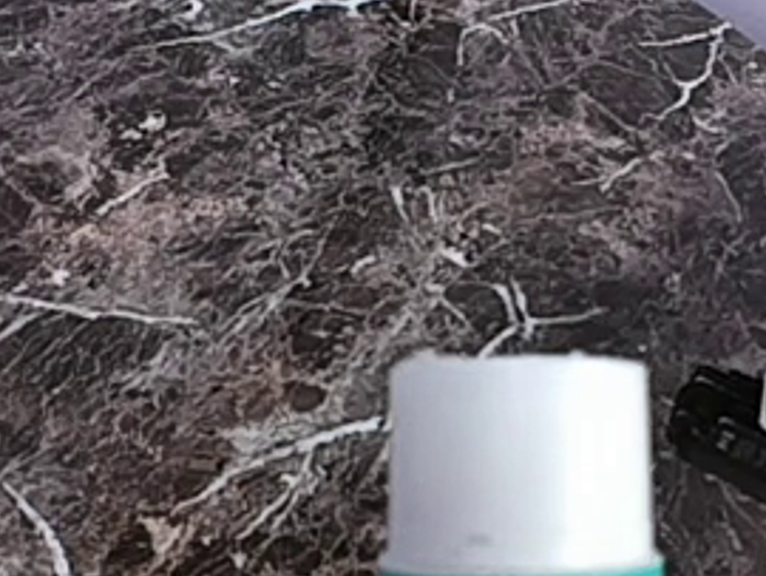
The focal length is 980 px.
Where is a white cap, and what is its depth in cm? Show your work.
Location: (520, 455)
Endpoints: (391, 463), (647, 468)
Size in the image = √((647 − 391)² + (468 − 463)²) = 256 px
Physical size ≈ 2.0 cm
Depth = focal length × physical size ÷ size in the image = 980 × 2.0 ÷ 256 = 7.7 cm
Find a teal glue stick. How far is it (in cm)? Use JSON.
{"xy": [520, 571], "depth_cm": 7.1}
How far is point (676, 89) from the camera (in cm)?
62.8
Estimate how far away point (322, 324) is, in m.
0.412
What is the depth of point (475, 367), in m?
0.075
